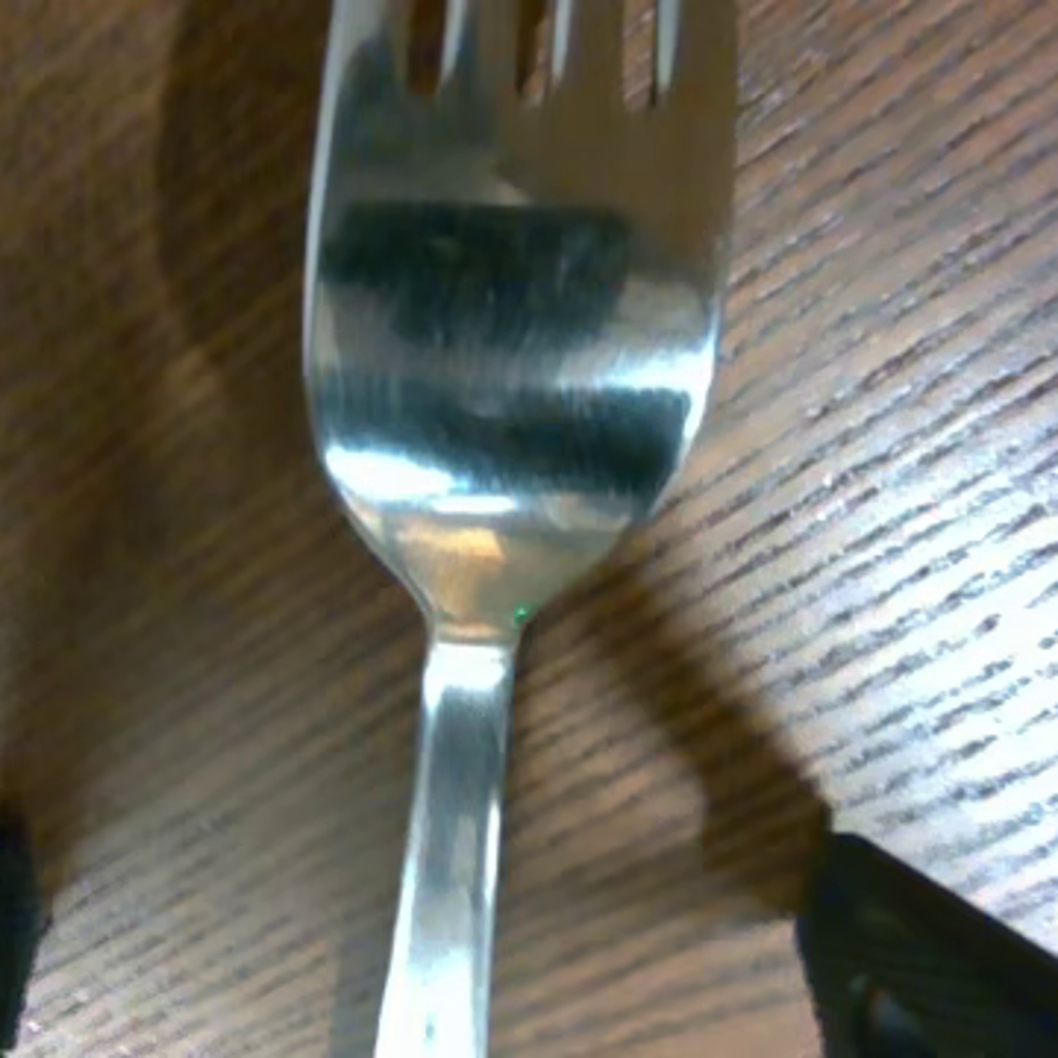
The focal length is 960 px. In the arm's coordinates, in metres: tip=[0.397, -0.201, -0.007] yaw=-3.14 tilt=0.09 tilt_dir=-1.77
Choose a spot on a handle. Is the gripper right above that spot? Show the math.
Handle: at (436, 994)
Going straight down, the gripper lands at: (409, 875)
Gap right in the image ≈ 0.002 m
Gap up in the image ≈ -0.012 m
Image right, in the arm's axes = (cos(yaw), sin(yaw)) = (cos(-3.14), sin(-3.14)) = (-1.000, -0.002)
Image up, in the arm's axes = (-sin(yaw), cos(yaw)) = (0.002, -1.000)
Move = gap right × image right + gap up × image up = 0.002 × (-1.000, -0.002) + (-0.012) × (0.002, -1.000) = (-0.002, 0.012) m
Target = tip + move = (0.397, -0.201) + (-0.002, 0.012) = (0.395, -0.189) m
Distance to move = √((-0.002)² + 0.012²) = 0.012 m
Lined up (within 0.02 m)? 0.012 < 0.02, so yes
